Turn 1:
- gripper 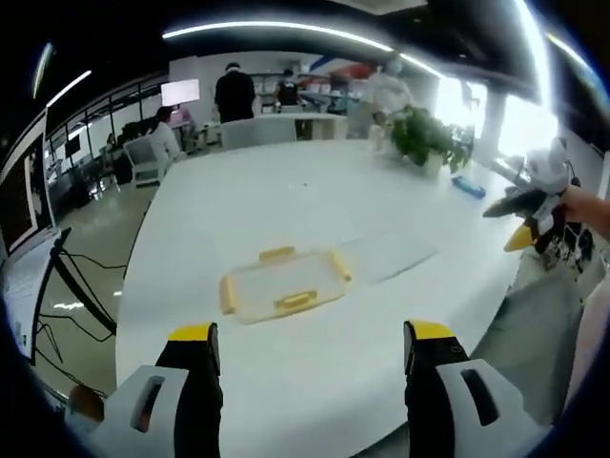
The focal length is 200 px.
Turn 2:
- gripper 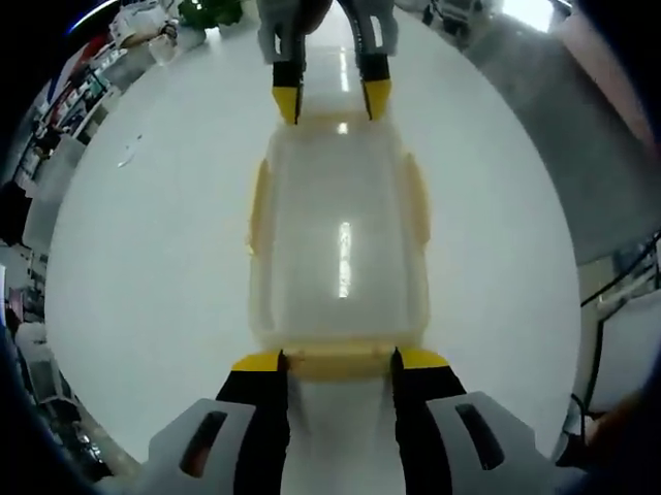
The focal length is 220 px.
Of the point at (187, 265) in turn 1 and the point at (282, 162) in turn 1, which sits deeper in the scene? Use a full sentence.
Given the point at (187, 265) in turn 1 and the point at (282, 162) in turn 1, the farther one from the lens is the point at (282, 162) in turn 1.

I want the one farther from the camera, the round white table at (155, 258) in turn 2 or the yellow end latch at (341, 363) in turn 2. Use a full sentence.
Between the yellow end latch at (341, 363) in turn 2 and the round white table at (155, 258) in turn 2, the one that lies farther from the camera is the round white table.

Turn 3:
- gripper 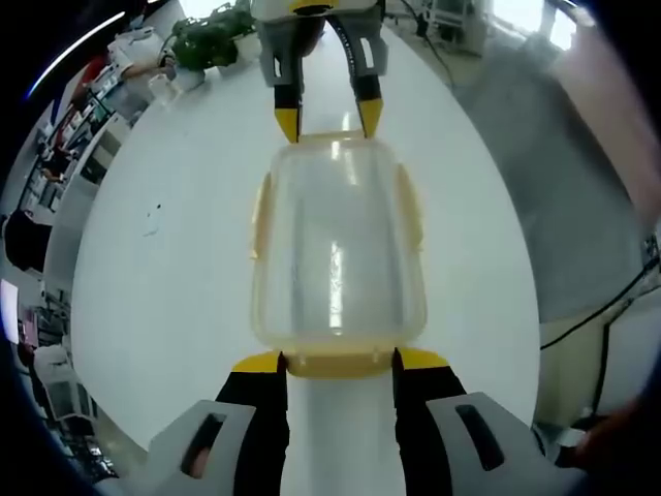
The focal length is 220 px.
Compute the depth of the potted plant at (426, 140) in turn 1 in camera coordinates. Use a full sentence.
The potted plant at (426, 140) in turn 1 sits 667 mm from the camera.

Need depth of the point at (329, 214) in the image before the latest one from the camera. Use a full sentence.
The point at (329, 214) in the image before the latest one is at a depth of 149 mm.

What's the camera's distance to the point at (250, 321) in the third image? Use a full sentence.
Along the camera's viewing axis, the point at (250, 321) in the third image is 221 mm out.

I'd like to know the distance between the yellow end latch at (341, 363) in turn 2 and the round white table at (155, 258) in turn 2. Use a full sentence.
The actual distance between the yellow end latch at (341, 363) in turn 2 and the round white table at (155, 258) in turn 2 is close to 180 mm.

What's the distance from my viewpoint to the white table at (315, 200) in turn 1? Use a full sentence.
The estimated depth of the white table at (315, 200) in turn 1 from the camera is 526 mm.

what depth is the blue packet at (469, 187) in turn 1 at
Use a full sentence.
Seen from the camera, the blue packet at (469, 187) in turn 1 lies at a depth of 675 mm.

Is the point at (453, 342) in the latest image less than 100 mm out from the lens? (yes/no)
no

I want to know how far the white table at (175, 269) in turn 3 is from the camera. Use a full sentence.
Judging by eye, the white table at (175, 269) in turn 3 is 257 mm from the camera.

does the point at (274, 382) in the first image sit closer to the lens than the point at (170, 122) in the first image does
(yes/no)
yes

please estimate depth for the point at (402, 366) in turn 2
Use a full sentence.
From where the picture was taken, the point at (402, 366) in turn 2 is about 81 mm away.

